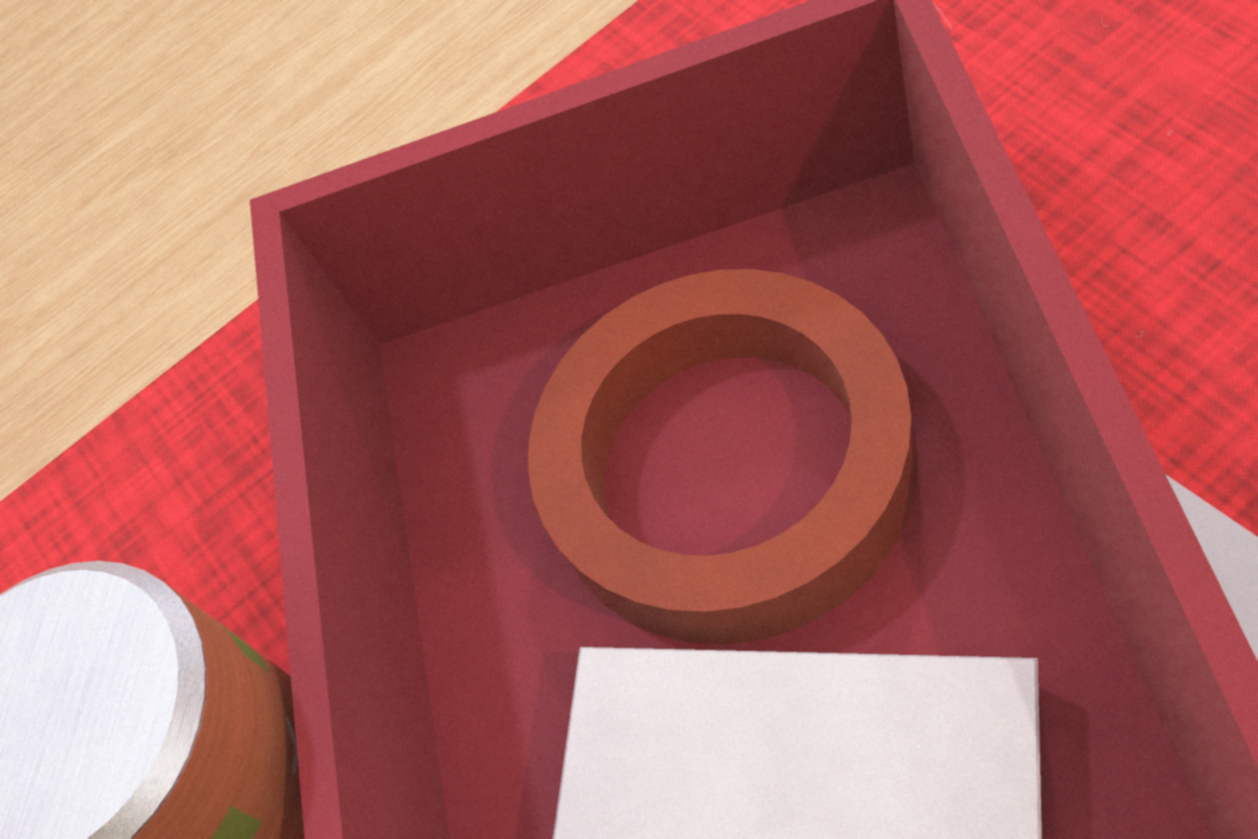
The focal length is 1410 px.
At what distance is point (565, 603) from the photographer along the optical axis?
0.401 m

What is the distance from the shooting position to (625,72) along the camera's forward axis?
0.398 meters

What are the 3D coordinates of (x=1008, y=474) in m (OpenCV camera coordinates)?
(0.104, 0.015, 0.386)

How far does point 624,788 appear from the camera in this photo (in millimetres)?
348

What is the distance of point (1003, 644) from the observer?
0.364 metres

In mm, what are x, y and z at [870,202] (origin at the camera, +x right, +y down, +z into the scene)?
(76, -68, 443)

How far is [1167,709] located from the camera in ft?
1.093

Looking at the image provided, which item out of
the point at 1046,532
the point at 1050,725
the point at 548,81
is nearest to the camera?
the point at 1050,725

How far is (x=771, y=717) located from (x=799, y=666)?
1.5 cm

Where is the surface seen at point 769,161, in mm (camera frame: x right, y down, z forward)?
(43, -79, 432)

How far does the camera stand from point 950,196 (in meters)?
0.400

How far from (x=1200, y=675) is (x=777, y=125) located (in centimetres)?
20.5

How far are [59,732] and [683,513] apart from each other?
17.8 centimetres

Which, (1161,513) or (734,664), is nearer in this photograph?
(1161,513)

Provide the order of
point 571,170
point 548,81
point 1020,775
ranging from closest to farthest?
point 1020,775 < point 571,170 < point 548,81

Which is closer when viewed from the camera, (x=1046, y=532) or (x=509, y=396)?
(x=1046, y=532)

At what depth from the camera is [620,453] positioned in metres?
0.421

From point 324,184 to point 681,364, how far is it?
11.7 centimetres

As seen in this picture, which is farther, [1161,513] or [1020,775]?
[1020,775]

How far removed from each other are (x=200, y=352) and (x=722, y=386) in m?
0.189

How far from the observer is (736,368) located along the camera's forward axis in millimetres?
426

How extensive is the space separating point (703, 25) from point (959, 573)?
0.232m

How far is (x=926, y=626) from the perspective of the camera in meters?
0.371
